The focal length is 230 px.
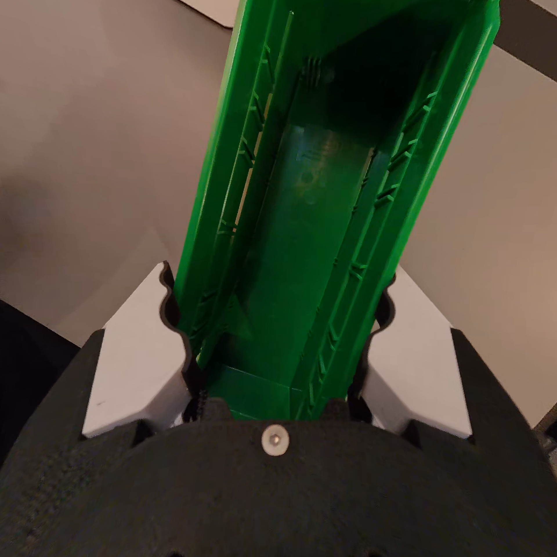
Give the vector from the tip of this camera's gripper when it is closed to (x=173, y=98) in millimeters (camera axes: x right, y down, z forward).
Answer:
(-127, -203, 130)

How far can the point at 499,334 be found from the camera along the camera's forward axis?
281 mm

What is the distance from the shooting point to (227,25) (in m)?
0.26

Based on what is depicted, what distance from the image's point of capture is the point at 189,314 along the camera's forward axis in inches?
5.41

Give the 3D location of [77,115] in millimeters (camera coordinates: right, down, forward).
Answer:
(-254, -205, 295)

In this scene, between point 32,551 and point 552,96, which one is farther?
point 552,96

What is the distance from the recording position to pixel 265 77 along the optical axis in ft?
0.44

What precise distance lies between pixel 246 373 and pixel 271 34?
0.789 ft

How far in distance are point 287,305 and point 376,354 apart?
0.14 metres

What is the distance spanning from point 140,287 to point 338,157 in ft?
0.55

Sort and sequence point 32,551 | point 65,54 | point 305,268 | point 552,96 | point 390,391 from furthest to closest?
point 65,54 → point 552,96 → point 305,268 → point 390,391 → point 32,551

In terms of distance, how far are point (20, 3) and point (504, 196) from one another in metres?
0.62

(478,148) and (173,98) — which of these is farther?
(173,98)

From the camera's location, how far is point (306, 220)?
19.4 centimetres

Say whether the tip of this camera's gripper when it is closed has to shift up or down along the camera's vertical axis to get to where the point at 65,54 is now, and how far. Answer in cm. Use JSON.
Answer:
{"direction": "up", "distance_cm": 26.0}

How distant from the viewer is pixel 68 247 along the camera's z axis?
1.043ft

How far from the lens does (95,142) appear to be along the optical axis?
29.7 centimetres

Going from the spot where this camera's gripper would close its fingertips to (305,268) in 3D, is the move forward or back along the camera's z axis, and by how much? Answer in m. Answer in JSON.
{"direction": "forward", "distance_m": 0.047}

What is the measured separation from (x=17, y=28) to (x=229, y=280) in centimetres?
43.2

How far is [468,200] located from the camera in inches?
10.50

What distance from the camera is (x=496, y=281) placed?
0.27 m

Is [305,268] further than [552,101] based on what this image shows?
No

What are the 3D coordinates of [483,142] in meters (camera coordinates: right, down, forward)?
(0.226, -0.151, 0.258)

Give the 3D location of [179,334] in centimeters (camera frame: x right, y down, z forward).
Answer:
(-3.4, 1.9, 7.9)

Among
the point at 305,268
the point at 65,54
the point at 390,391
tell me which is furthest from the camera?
the point at 65,54

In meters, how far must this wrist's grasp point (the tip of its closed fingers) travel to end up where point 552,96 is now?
0.35

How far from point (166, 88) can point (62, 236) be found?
0.772ft
